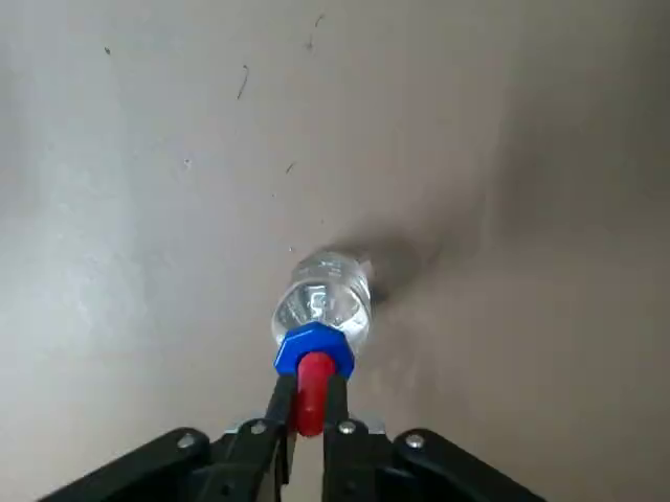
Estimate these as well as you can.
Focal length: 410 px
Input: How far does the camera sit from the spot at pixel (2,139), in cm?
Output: Somewhere near 26.4 cm.
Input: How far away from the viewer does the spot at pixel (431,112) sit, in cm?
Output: I'd estimate 25.2 cm.
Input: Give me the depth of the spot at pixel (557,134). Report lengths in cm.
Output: Depth: 25.3 cm.
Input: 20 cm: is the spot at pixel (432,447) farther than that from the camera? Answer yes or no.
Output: No.
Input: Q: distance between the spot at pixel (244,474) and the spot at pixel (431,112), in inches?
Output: Close to 9.0 in.
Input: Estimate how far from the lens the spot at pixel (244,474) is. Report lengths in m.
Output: It's about 0.083 m away.
